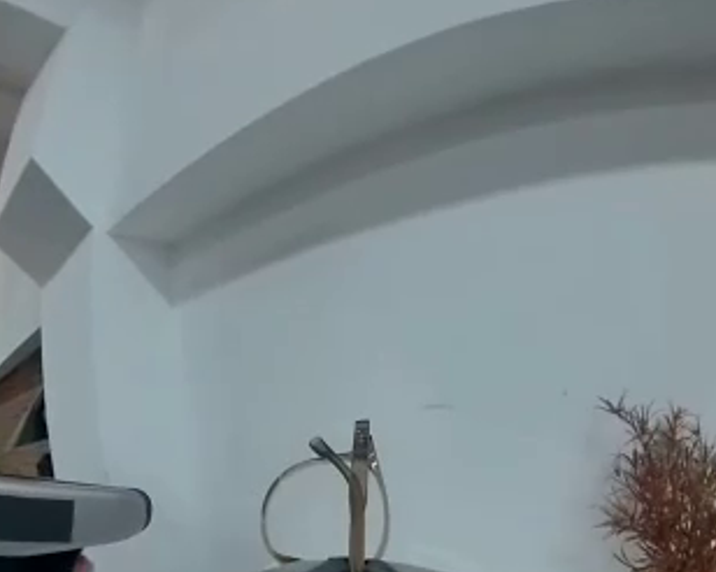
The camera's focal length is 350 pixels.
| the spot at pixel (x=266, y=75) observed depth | 51.1 centimeters |
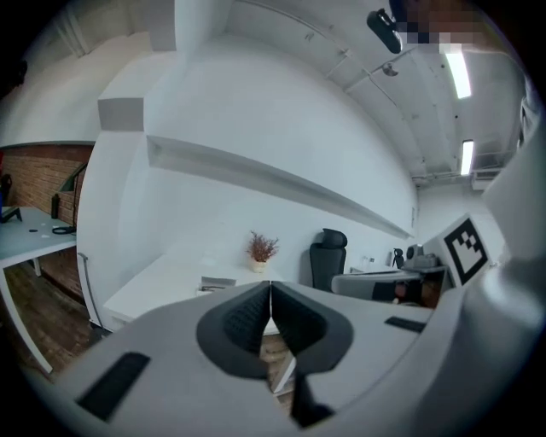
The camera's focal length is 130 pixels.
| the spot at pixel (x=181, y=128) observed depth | 56.4 centimeters |
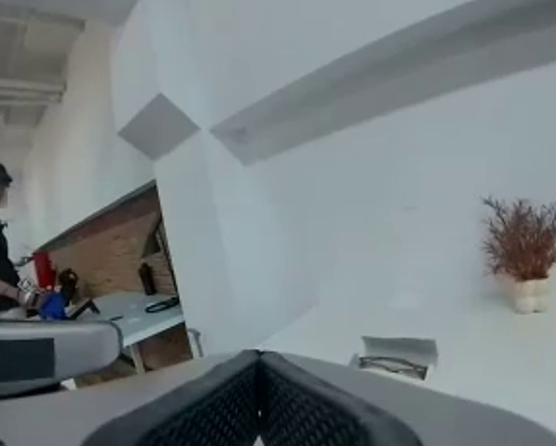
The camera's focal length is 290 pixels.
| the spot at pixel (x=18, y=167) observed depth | 395.9 centimeters |
